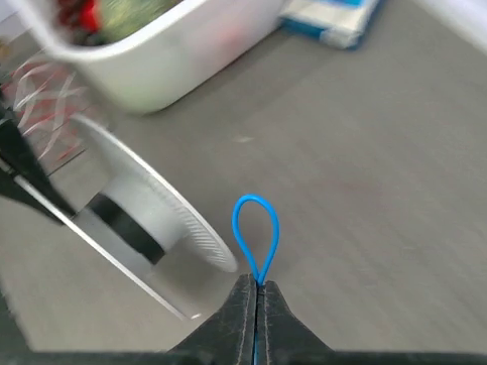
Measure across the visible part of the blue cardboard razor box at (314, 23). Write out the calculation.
Physical span ≈ 12.4 cm
Endpoints: (281, 23), (370, 23)
Span in pixels = 370 - 281 = 89 px
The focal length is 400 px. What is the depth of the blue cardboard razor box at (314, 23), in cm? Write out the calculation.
Depth = focal length × physical span / span in pixels = 400 × 12.4 / 89 = 55.7 cm
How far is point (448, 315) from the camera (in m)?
0.430
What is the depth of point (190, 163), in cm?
53.4
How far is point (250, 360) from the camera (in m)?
0.079
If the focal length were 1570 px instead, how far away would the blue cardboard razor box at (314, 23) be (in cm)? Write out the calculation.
Depth = focal length × physical span / span in pixels = 1570 × 12.4 / 89 = 218.7 cm
